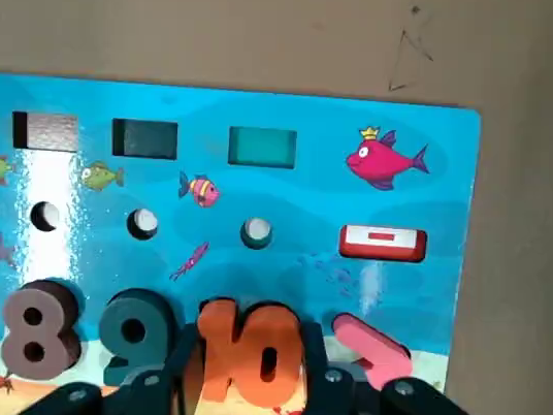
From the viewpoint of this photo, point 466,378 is 6.6 inches away.
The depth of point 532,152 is 6.0 inches.
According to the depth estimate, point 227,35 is 5.9 inches from the camera.
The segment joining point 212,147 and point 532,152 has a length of 4.9 inches.
